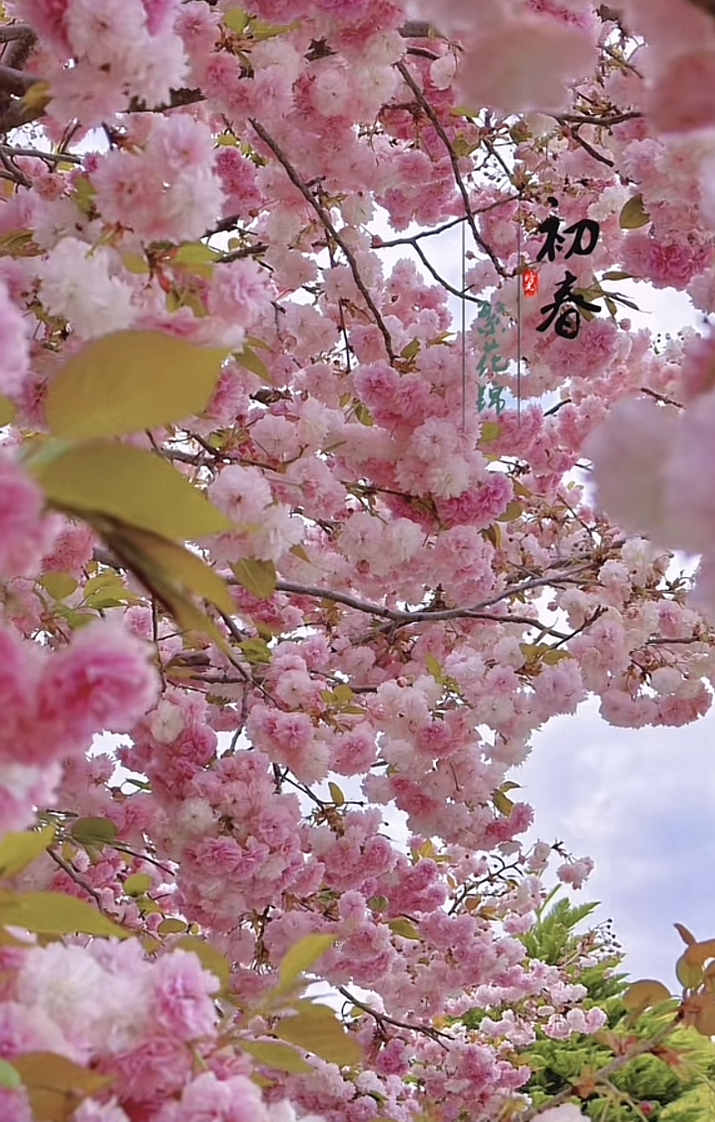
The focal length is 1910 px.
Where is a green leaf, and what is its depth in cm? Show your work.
Location: (127, 490)
Opposite edges: (31, 464), (230, 524)
Apparent size = sqrt((230 - 31)^2 + (524 - 464)^2) = 208 px
True size: about 8.0 cm
Depth = focal length * true size / apparent size = 1910 * 8.0 / 208 = 73.5 cm
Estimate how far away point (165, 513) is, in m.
0.74
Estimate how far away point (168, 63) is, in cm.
107.3
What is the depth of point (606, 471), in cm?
69.5
